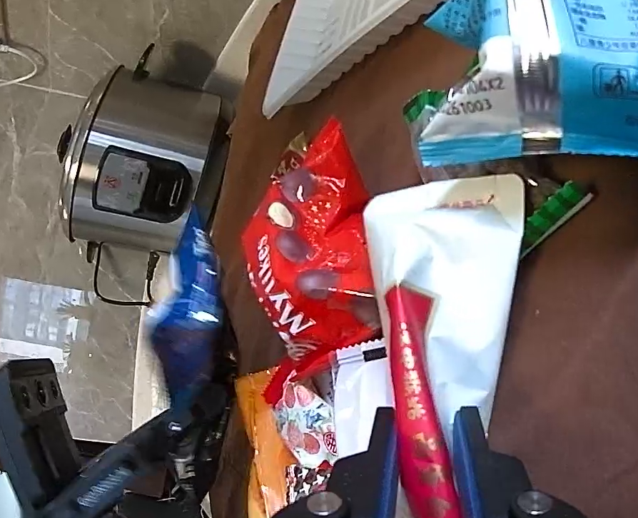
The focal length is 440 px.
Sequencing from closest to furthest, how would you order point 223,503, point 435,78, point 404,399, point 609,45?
point 609,45 < point 404,399 < point 435,78 < point 223,503

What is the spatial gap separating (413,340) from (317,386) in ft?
0.36

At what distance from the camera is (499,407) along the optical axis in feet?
0.40

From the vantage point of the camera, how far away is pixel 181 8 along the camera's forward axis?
1.651 ft

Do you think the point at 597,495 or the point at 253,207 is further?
the point at 253,207

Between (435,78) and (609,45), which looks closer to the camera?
(609,45)

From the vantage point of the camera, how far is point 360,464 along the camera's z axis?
8.7 cm

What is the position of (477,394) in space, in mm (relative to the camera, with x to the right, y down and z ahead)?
(40, 35, 103)

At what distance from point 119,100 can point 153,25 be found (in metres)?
0.14

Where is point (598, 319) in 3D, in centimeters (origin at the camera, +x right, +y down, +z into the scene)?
(7.4, 1.5, 9.8)

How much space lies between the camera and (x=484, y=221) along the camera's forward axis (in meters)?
0.11

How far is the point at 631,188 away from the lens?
0.315ft

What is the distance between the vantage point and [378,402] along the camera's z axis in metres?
0.13

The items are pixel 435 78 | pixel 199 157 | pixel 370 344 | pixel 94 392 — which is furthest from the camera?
pixel 94 392

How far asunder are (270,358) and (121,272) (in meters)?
0.53

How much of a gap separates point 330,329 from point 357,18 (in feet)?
0.84

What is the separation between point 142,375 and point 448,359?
2.322 ft

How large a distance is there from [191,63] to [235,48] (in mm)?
100

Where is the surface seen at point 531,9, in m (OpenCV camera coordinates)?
(0.044, -0.060, 0.080)

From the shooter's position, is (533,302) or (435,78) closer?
(533,302)

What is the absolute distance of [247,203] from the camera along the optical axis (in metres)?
0.40

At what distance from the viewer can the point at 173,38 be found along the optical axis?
0.56m

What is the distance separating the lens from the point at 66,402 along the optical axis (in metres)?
0.64
